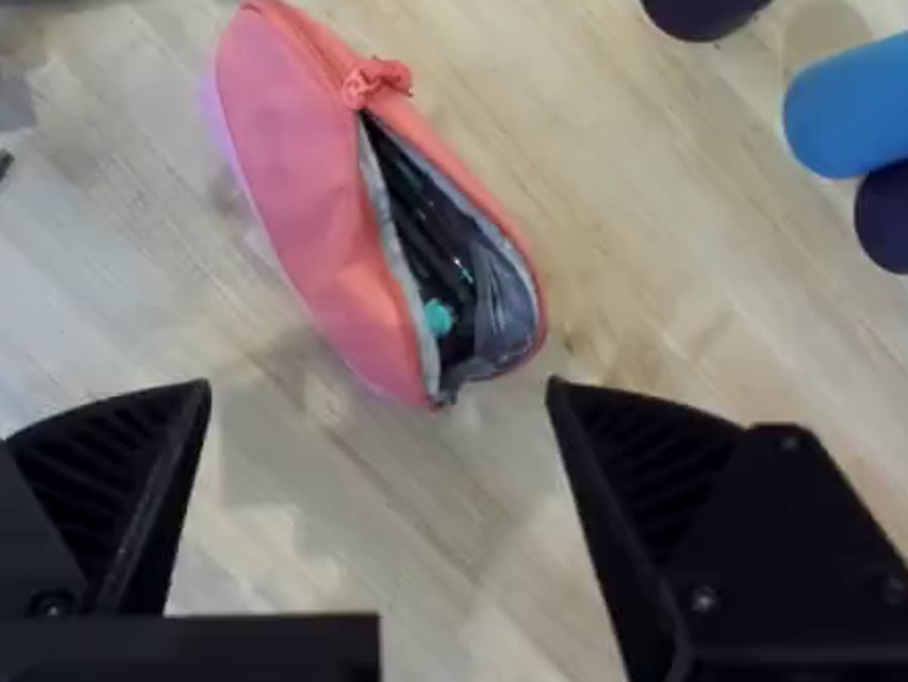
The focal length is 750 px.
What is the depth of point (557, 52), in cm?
44.0
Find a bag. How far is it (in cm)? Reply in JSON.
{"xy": [362, 237], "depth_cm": 35.4}
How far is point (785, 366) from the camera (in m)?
0.460
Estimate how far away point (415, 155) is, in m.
0.351
